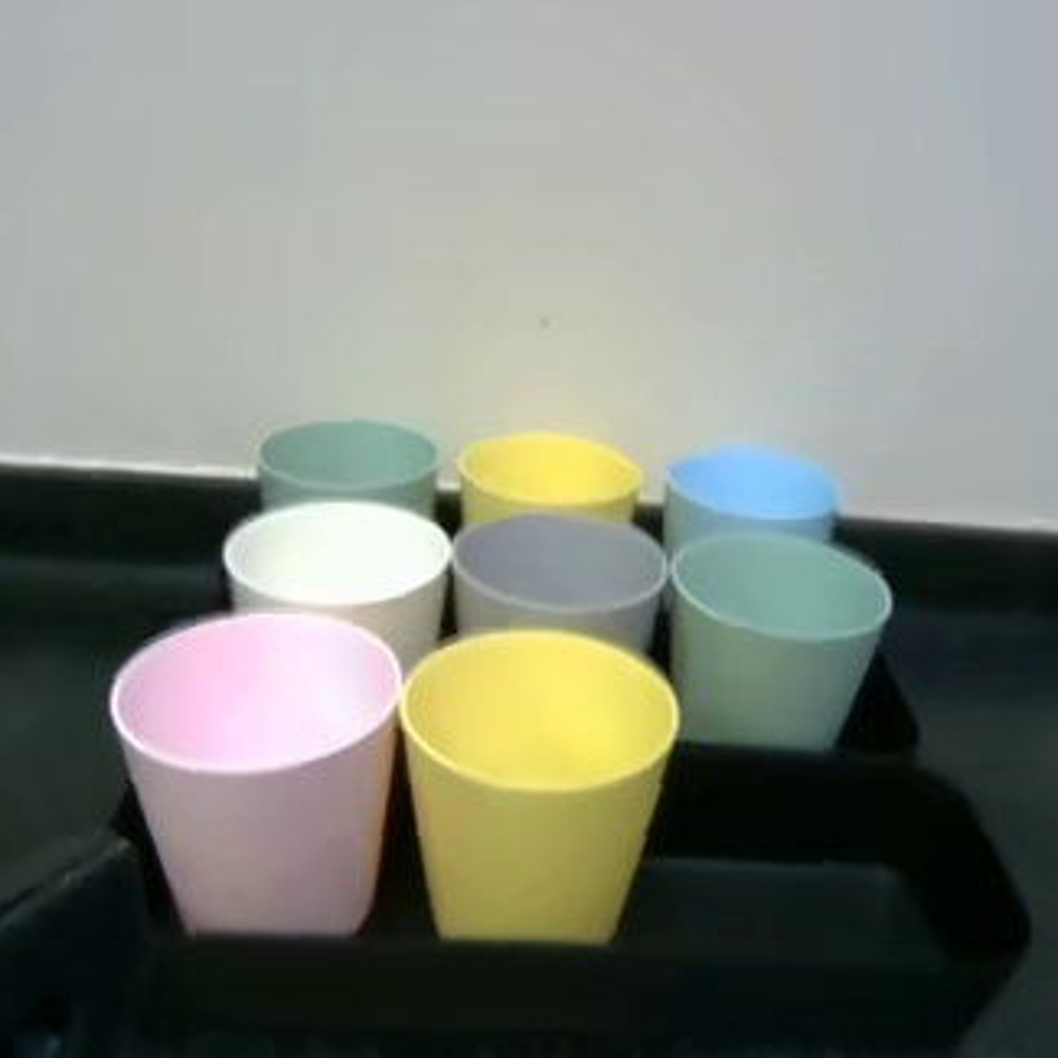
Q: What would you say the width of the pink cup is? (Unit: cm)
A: 6 cm
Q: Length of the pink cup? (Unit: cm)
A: 9 cm
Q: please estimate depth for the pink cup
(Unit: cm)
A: 31 cm
